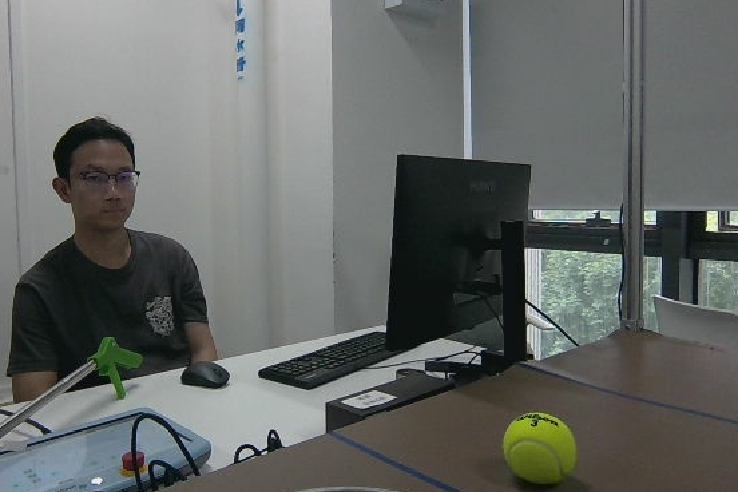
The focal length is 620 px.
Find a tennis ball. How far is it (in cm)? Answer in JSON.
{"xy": [539, 444], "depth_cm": 59.8}
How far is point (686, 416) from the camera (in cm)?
78.5
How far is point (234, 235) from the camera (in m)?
2.632
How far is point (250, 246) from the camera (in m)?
2.563
